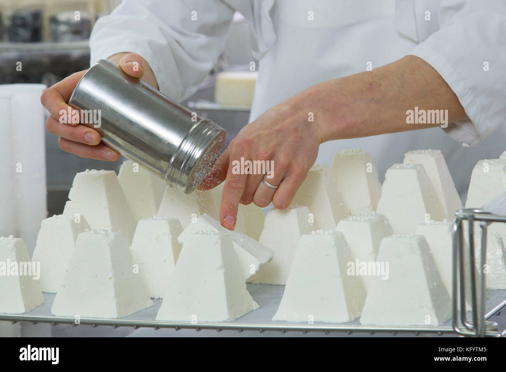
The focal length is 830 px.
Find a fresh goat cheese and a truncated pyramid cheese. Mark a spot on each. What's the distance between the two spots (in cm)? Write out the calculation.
Fresh goat cheese: pixel (207, 282), depth ≈ 79.2 cm
Truncated pyramid cheese: pixel (101, 279), depth ≈ 80.8 cm
Gap across the image ≈ 10.5 cm
Depth gap = 80.8 - 79.2 = 1.6 cm
Total distance = √(gap across the image² + depth gap²) = √(10.5² + 1.6²) = 10.6 cm
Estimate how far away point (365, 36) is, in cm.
116.0
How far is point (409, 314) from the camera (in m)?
0.75
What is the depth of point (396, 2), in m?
1.12
